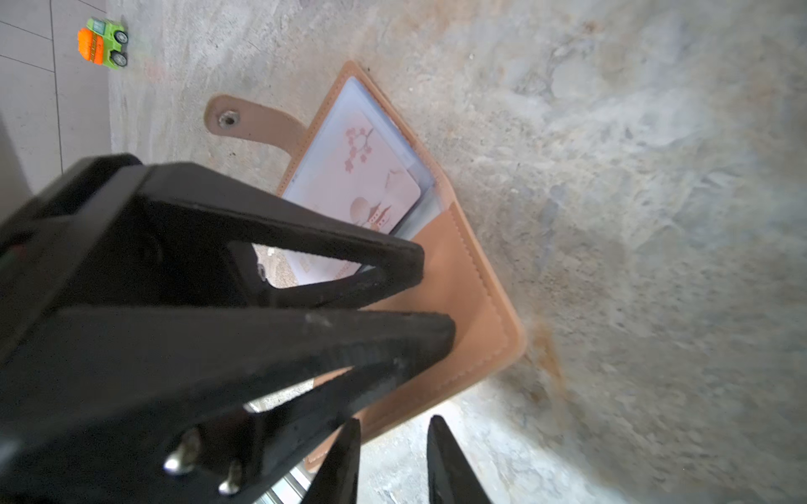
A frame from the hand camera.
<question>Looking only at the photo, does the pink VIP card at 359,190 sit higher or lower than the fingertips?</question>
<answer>Higher</answer>
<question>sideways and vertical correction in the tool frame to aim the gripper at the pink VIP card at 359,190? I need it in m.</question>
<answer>Left by 0.018 meters and up by 0.055 meters</answer>
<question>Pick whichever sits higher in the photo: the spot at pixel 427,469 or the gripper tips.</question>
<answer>The gripper tips</answer>
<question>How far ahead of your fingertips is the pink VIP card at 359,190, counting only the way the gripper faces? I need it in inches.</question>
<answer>Around 3.6 inches</answer>
